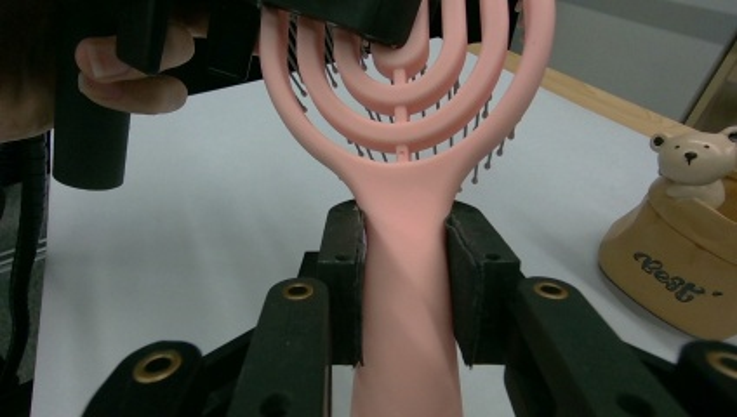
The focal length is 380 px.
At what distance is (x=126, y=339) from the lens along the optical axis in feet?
0.71

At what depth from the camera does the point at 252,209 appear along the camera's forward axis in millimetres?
296

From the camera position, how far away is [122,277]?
24.8 centimetres

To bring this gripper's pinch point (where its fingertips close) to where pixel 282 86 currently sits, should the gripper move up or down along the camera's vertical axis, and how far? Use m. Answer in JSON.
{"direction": "up", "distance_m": 0.038}

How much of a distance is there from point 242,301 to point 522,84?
206mm

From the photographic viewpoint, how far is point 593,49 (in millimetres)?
1316

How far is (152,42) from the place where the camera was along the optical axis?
0.12m

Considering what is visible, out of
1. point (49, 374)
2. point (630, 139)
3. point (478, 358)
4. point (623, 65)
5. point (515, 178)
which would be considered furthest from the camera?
point (623, 65)

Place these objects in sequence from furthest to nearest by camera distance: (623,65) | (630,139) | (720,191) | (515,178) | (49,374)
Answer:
1. (623,65)
2. (630,139)
3. (515,178)
4. (49,374)
5. (720,191)

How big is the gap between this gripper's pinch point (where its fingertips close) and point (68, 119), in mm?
154

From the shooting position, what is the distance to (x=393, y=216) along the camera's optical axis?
93 millimetres

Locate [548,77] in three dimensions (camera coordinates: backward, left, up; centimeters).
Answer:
(-49.6, -23.8, 17.3)

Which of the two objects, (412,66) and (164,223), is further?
(164,223)

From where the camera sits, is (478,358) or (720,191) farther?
(720,191)

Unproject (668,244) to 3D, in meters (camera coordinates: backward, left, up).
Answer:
(-0.194, -0.156, -0.019)

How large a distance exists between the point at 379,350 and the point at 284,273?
6.90 inches

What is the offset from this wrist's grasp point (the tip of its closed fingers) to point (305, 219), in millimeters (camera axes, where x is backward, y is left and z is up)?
(-174, 56, -2)

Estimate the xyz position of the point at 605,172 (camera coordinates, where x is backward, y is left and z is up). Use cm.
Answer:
(-31.9, -20.2, 3.0)

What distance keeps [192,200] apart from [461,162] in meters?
0.27

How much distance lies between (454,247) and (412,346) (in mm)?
24

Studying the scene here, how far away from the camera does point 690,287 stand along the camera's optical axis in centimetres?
19.1

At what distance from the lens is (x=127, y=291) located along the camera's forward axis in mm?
240

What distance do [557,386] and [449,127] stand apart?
0.06m

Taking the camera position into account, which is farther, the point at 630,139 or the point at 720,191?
the point at 630,139

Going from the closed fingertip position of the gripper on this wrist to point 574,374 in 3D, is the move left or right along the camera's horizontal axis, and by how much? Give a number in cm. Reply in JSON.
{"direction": "right", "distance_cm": 1.8}

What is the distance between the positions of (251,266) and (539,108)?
33.6 centimetres

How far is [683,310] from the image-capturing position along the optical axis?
200mm
